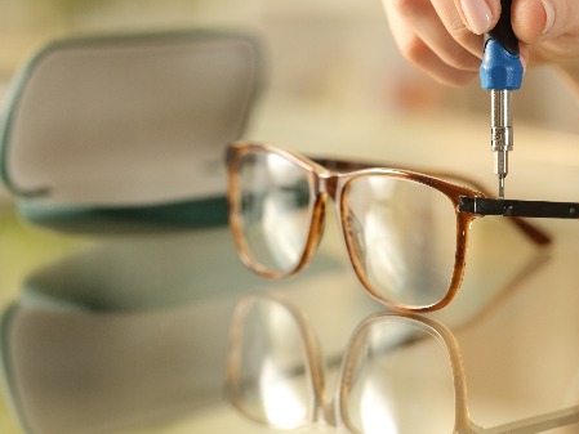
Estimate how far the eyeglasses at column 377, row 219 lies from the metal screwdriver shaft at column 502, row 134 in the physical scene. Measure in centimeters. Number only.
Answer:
7.1
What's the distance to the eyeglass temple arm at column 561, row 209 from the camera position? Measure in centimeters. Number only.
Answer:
46.6
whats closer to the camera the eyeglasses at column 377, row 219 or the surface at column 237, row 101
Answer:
eyeglasses at column 377, row 219
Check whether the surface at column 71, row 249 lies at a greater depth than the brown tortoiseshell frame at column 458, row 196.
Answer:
Yes
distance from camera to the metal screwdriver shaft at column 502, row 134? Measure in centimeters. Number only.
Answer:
47.1
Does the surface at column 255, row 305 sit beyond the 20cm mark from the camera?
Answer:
Yes
